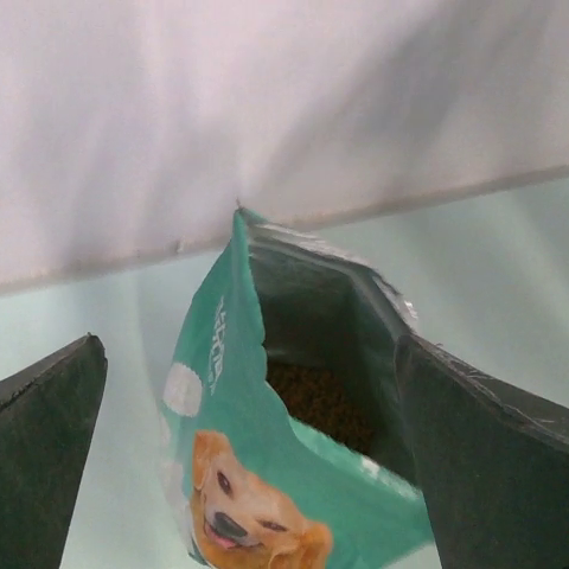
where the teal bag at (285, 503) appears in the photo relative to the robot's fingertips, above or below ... Below.
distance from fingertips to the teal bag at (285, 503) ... 0.15 meters.
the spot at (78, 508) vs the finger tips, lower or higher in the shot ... Lower.
